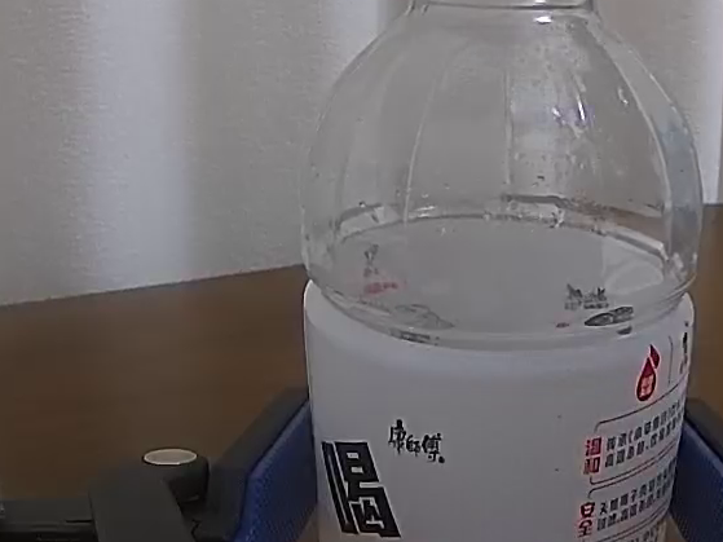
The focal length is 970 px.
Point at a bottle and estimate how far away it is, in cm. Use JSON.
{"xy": [502, 183], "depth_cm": 12.1}
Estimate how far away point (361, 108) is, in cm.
12.8
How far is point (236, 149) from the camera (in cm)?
54.2
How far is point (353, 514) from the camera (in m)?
0.132
